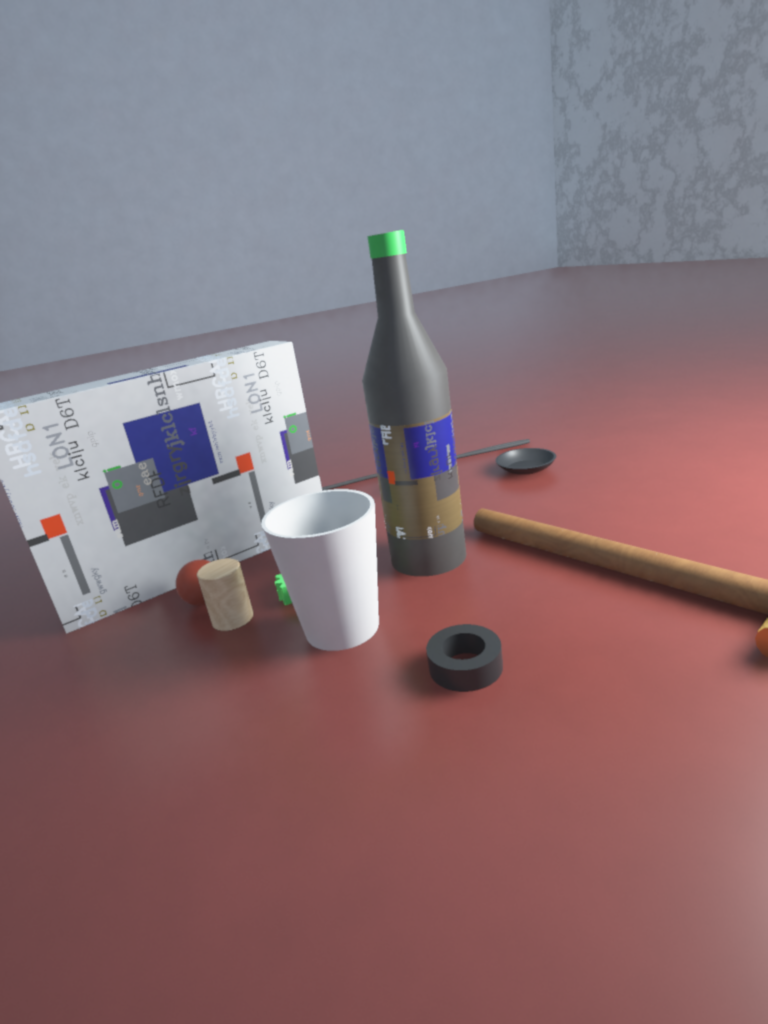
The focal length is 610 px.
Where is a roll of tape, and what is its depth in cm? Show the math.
Pixel: (468, 669)
Edges: (428, 661), (501, 654)
Span in the image = √((501 - 428)² + (661 - 654)²) = 73 px
Physical span ≈ 5.2 cm
Depth = focal length × physical span / span in the image = 610 × 5.2 / 73 = 43.5 cm
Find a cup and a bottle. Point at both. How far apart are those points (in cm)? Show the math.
Cup: pixel (328, 564), depth ≈ 45.0 cm
Bottle: pixel (411, 425), depth ≈ 52.0 cm
Gap in the image plane ≈ 13.0 cm
Depth gap = 52.0 - 45.0 = 7.0 cm
Straight-line distance = √(gap in the image plane² + depth gap²) = √(13.0² + 7.0²) = 14.8 cm
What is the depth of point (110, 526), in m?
0.579
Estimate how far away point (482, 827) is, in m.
0.327
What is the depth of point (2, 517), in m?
0.933
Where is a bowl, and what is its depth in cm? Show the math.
Pixel: (525, 460)
Edges: (496, 461), (553, 461)
Span in the image = 553 - 496 = 57 px
Physical span ≈ 7.3 cm
Depth = focal length × physical span / span in the image = 610 × 7.3 / 57 = 78.1 cm
